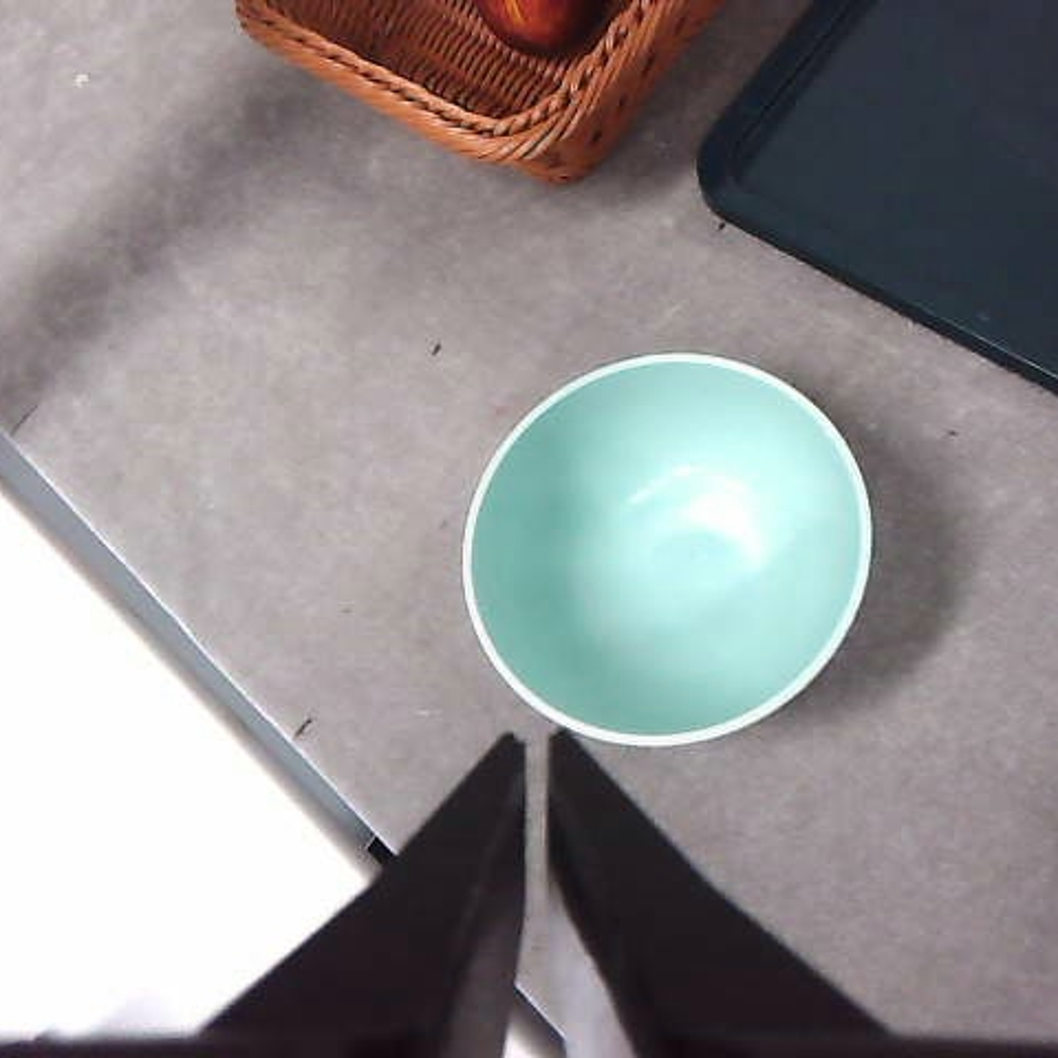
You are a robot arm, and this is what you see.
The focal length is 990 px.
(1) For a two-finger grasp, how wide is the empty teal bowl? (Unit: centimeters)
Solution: It's about 11.7 centimetres across.
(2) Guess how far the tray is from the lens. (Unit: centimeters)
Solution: 34.0 centimetres from the camera.
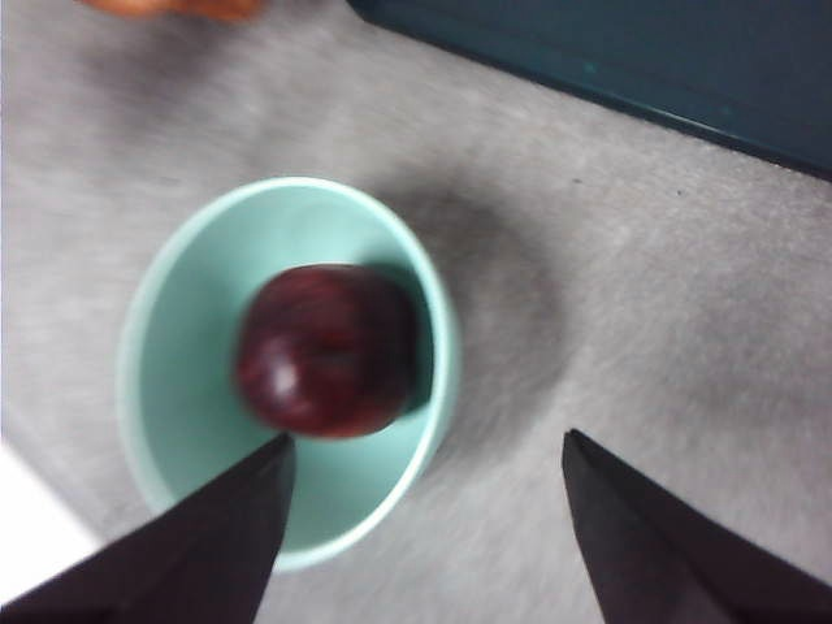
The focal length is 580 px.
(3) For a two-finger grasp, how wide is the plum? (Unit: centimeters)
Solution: It's about 5.7 centimetres across.
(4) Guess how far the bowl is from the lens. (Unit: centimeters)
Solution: 20.1 centimetres from the camera.
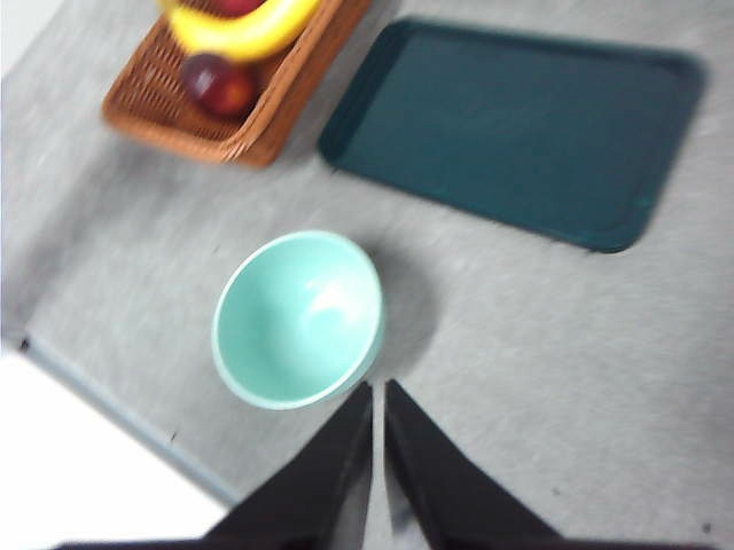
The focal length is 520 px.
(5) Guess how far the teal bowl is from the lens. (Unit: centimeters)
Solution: 38.7 centimetres from the camera.
